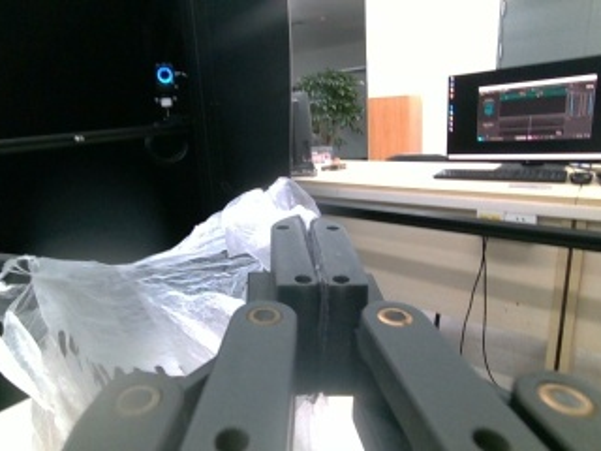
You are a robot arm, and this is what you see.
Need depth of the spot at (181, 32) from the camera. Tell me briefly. Roughly 143 centimetres from the viewpoint.
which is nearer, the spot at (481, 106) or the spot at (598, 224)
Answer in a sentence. The spot at (598, 224) is closer to the camera.
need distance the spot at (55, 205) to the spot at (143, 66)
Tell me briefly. roughly 63 centimetres
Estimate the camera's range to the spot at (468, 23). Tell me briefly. About 420 centimetres.
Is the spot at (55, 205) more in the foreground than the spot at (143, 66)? Yes
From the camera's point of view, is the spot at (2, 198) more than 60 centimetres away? Yes
